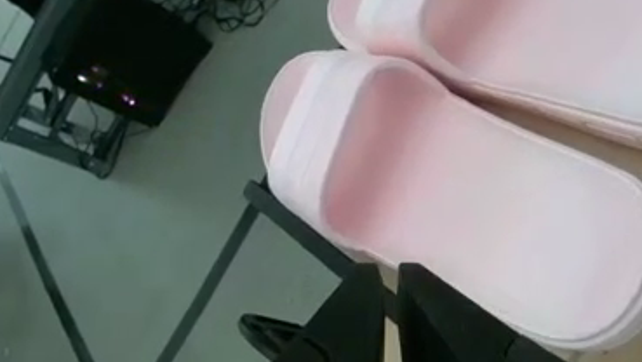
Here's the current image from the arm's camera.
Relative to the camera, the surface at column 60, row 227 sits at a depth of 2.80 m.
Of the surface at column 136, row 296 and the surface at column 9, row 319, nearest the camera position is the surface at column 136, row 296.
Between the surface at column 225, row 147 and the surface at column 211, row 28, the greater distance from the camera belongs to the surface at column 211, row 28.
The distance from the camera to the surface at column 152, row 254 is 2.22 m.
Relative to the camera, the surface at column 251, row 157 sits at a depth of 2.02 m.
